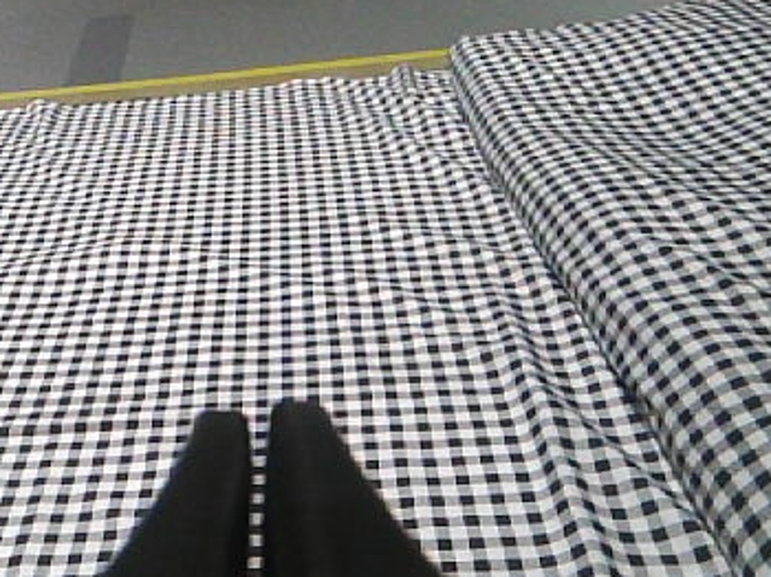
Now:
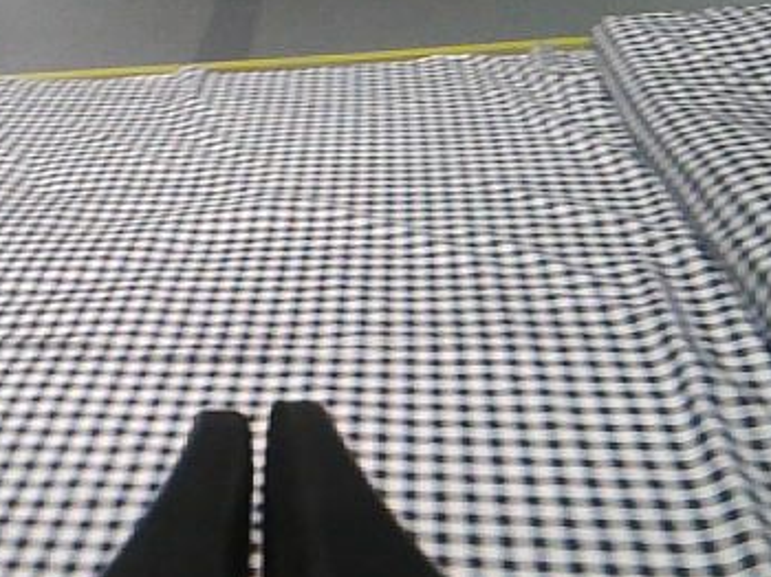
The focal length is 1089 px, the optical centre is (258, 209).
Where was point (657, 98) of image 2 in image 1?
[510, 120]
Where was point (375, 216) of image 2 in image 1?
[230, 257]
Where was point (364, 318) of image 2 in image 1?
[215, 371]
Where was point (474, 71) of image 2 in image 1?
[334, 95]
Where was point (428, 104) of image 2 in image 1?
[287, 132]
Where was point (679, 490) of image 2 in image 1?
[534, 546]
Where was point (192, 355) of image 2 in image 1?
[30, 424]
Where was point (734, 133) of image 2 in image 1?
[585, 155]
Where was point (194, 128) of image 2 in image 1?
[45, 167]
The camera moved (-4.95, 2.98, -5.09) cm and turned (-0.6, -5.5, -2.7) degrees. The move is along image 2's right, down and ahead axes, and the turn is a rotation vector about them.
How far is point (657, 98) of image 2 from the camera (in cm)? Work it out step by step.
Match in image 1: (510, 120)
Lens distortion: small
Without the rotation = (510, 120) rotated by (0.6, 5.5, 2.7) degrees = (628, 121)
Disparity in x = 628 - 657 = -29 px
Pixels from centre = 628 - 258 = 370 px
Depth = (focal length * move right - pixels from centre * move ahead) / disparity = (1089 * (-4.95) - 370 * (-5.09)) / (-29) = (-5390.55 - (-1883.3)) / (-29) = -3507.25 / (-29) = 120.9 cm
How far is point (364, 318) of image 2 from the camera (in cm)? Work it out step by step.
Match in image 1: (215, 371)
Lens distortion: small
Without the rotation = (215, 371) rotated by (0.6, 5.5, 2.7) degrees = (312, 360)
Disparity in x = 312 - 364 = -52 px
Pixels from centre = 312 - 258 = 54 px
Depth = (focal length * move right - pixels from centre * move ahead) / disparity = (1089 * (-4.95) - 54 * (-5.09)) / (-52) = (-5390.55 - (-274.86)) / (-52) = -5115.69 / (-52) = 98.4 cm
